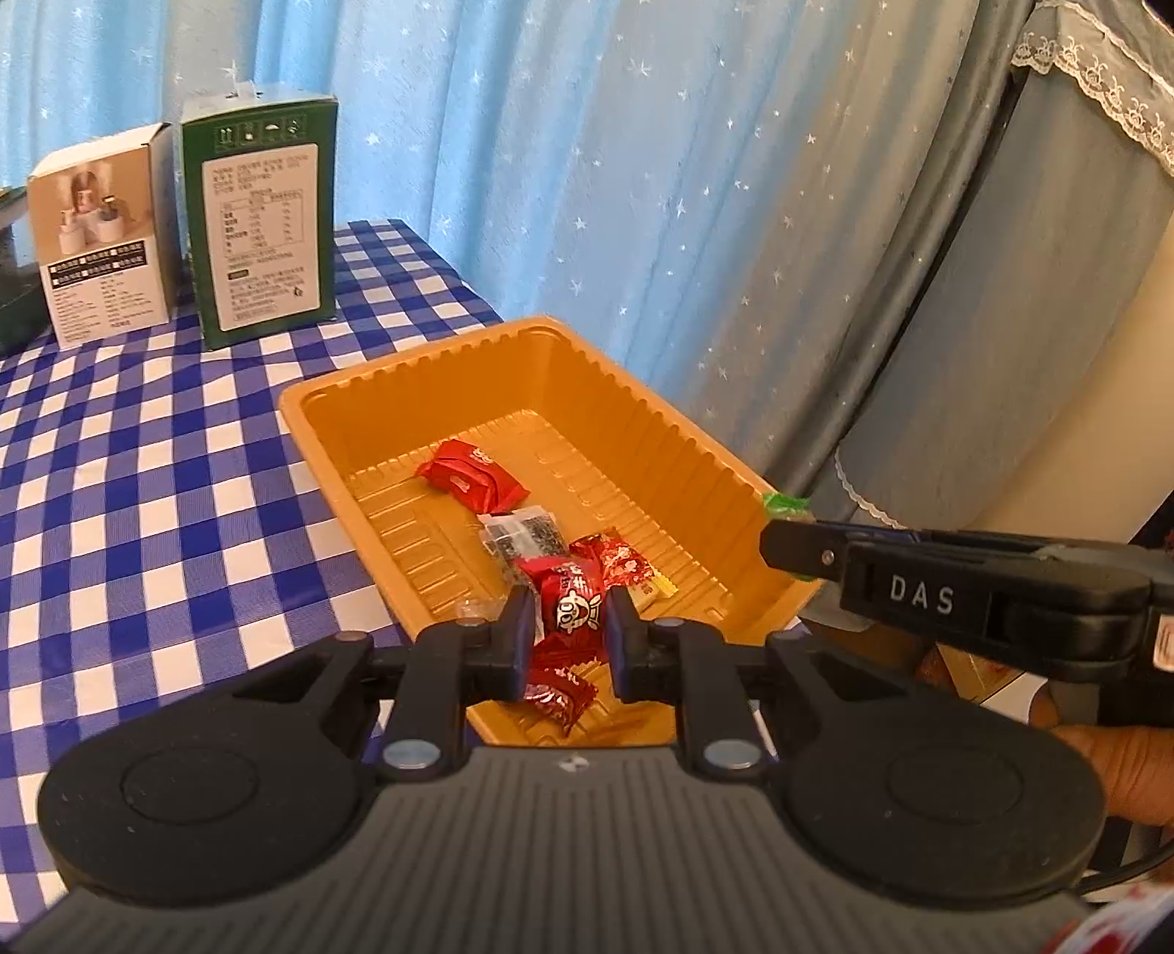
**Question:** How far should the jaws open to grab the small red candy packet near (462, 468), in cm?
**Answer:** Close to 3 centimeters.

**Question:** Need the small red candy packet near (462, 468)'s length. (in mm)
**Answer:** Best guess, 59 millimeters.

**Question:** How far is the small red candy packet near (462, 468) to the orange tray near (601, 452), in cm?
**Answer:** Best guess: 10 centimeters.

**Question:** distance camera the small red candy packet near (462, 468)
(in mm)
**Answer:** Somewhere near 326 millimeters.

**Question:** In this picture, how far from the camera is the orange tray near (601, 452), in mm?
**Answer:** Depth: 382 millimeters.

